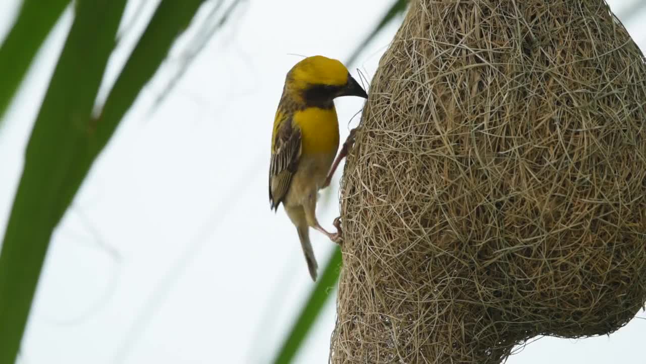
Of the pair the yellow weaver bird and the surface at <559, 135>, the one farther out is the yellow weaver bird.
The depth at the surface at <585, 124> is 491 millimetres.
The surface at <517, 59> appears at a camera distance of 498 millimetres.
The vector from the yellow weaver bird at <308, 143> to the surface at <517, 59> has a length of 161 millimetres.
The surface at <585, 124> lies at a distance from the surface at <559, 135> of about 15 millimetres.
The estimated depth of the surface at <529, 246> from the camera is 495 millimetres.
